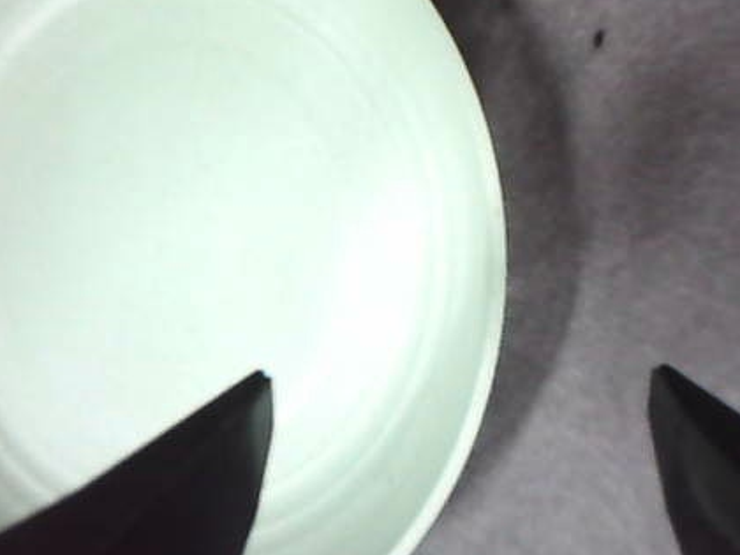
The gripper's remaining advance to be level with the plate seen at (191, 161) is 9.7 centimeters.
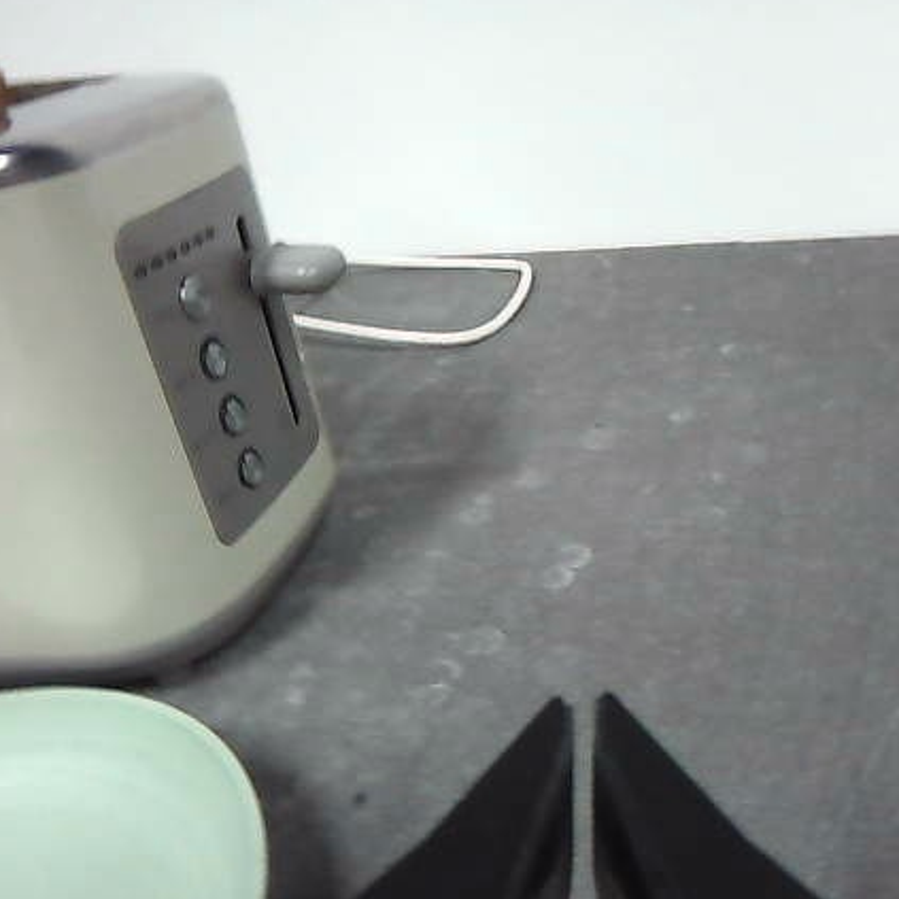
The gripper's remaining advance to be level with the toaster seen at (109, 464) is 17.2 centimeters.
